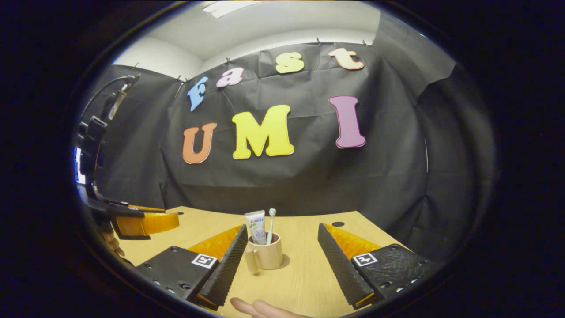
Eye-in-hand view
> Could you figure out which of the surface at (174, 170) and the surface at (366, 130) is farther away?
the surface at (174, 170)
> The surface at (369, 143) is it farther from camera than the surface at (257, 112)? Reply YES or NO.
NO
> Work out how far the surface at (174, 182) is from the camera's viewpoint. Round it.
85 cm
